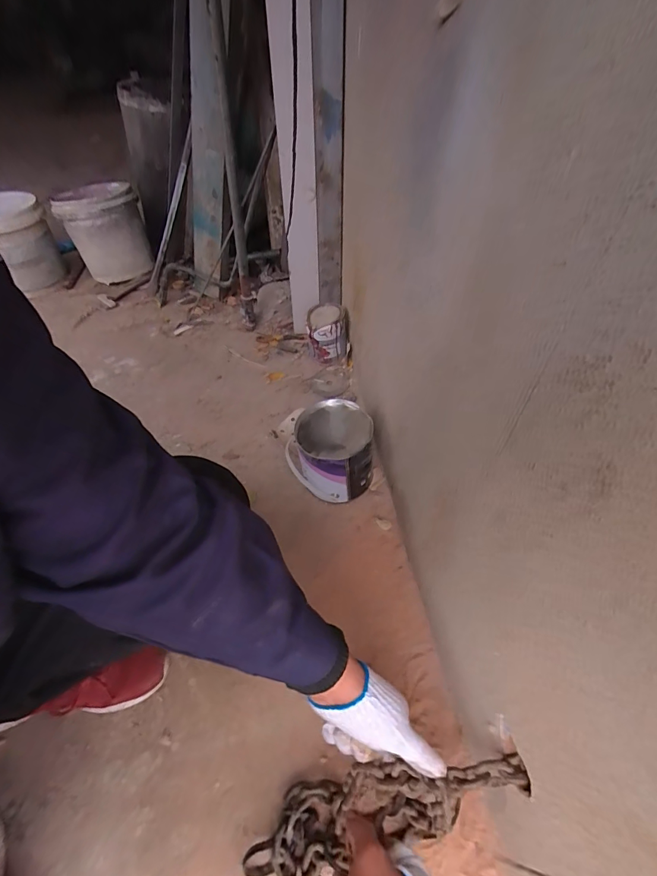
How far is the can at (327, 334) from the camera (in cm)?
110.8
